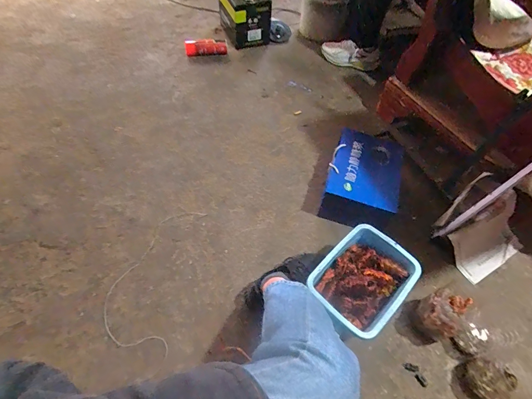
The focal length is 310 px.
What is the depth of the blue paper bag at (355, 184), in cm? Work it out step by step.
Endpoints: (371, 134), (351, 226)
Physical span ≈ 32.0 cm
Span in pixels = √((371 - 351)² + (226 - 134)²) = 94 px
Depth = focal length · physical span / span in pixels = 310 · 32.0 / 94 = 105.5 cm
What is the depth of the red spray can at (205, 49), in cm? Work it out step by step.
Endpoints: (184, 48), (227, 46)
Physical span ≈ 21.7 cm
Span in pixels = √((227 - 184)² + (48 - 46)²) = 43 px
Depth = focal length · physical span / span in pixels = 310 · 21.7 / 43 = 156.4 cm
